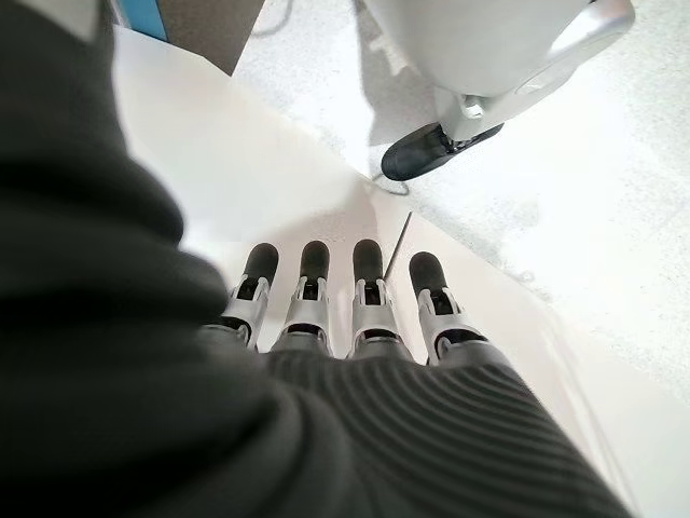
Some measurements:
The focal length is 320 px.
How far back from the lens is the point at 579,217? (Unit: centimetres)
49.0 centimetres
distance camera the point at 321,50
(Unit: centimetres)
53.3 centimetres
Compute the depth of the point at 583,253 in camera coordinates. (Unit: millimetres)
501 millimetres
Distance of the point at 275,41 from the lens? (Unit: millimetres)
551 millimetres
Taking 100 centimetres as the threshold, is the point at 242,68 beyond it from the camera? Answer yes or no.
no
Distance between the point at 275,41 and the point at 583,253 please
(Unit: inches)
23.9 inches
